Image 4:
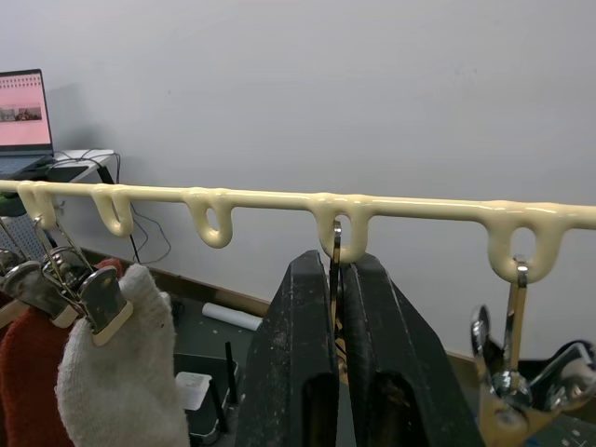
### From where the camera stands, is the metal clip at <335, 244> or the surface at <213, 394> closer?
The metal clip at <335, 244>

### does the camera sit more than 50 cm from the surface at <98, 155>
Yes

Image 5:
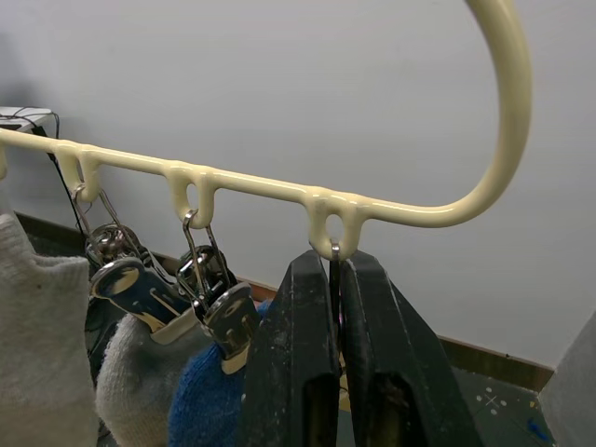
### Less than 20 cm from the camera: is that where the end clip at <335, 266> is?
Yes

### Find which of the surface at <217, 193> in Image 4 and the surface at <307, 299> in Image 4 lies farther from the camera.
The surface at <217, 193> in Image 4

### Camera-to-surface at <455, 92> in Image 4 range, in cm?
Approximately 70.7 cm

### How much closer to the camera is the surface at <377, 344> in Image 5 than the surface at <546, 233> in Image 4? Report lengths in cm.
2.1 cm

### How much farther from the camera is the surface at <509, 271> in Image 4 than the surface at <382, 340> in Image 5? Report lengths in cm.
2.3 cm

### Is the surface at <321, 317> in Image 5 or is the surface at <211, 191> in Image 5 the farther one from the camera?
The surface at <211, 191> in Image 5

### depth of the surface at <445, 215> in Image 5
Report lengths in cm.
Approximately 8.2 cm

